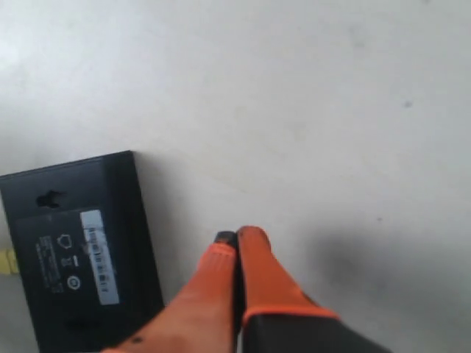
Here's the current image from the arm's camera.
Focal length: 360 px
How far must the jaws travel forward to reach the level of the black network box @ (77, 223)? ~1.4 inches
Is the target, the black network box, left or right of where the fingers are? Left
